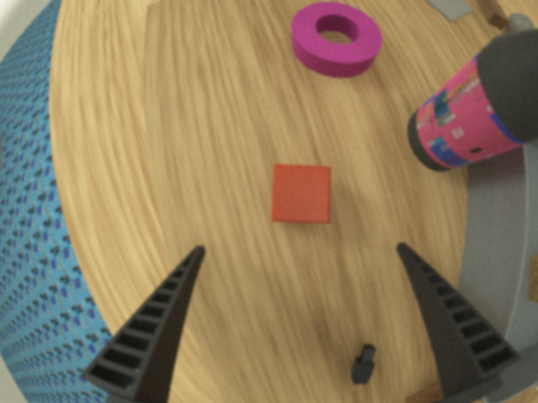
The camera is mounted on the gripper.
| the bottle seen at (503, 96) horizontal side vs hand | right |
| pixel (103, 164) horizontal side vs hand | left |
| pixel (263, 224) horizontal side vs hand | left |
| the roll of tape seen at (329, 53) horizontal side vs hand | right |
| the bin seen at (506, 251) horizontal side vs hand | right |
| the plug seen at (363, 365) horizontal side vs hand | right |
